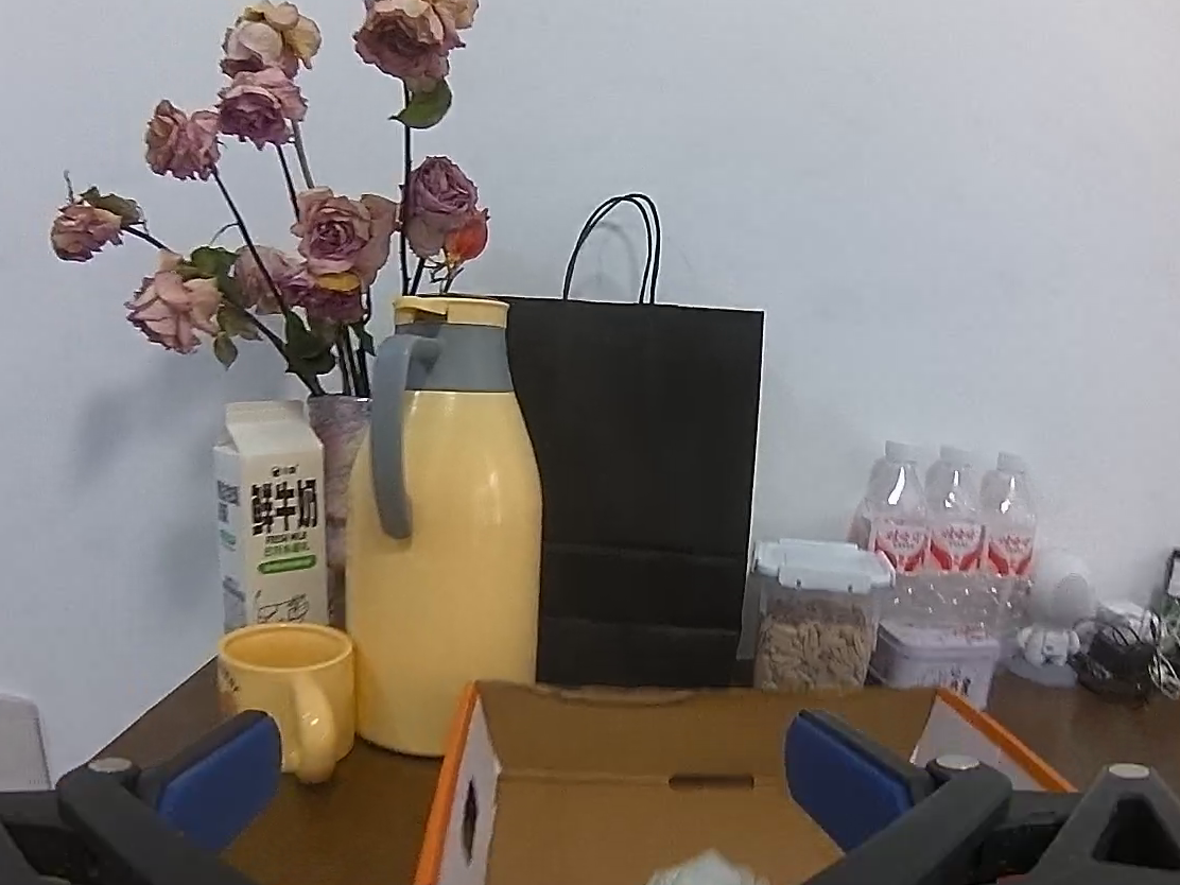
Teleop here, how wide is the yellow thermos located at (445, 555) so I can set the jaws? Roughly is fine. 134 mm
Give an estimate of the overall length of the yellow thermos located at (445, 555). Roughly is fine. 309 mm
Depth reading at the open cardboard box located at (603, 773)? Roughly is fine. 509 mm
